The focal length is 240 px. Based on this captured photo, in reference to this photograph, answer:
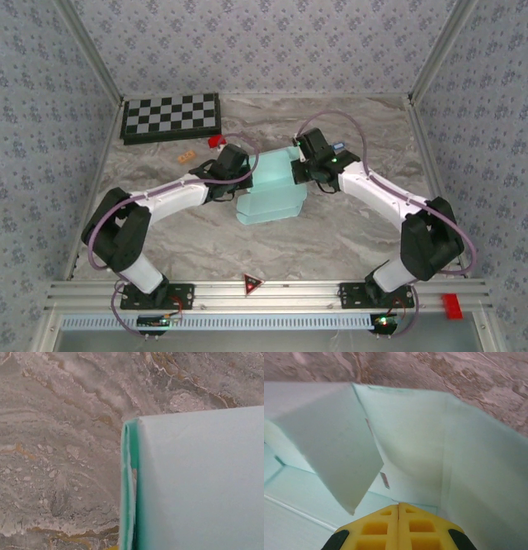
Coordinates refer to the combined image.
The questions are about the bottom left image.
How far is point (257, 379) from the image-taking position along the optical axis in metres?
0.239

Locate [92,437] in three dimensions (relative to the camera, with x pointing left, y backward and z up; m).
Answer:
(0.028, -0.173, 0.009)

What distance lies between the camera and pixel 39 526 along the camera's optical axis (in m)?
0.149

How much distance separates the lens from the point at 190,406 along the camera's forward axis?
207 millimetres

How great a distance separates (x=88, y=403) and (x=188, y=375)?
95mm

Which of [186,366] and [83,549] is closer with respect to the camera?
[83,549]

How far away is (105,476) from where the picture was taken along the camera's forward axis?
17.0cm

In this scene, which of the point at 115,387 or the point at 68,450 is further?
the point at 115,387

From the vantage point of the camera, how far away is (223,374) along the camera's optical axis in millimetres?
226

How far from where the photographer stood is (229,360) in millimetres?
233

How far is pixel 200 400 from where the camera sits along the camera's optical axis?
0.211 meters

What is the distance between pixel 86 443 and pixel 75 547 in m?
0.072

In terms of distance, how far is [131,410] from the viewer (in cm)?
18.8

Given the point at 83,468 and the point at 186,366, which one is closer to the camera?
the point at 83,468

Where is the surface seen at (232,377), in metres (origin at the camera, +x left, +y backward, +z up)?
(-0.096, -0.229, 0.069)

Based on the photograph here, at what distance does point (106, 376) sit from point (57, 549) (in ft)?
0.424
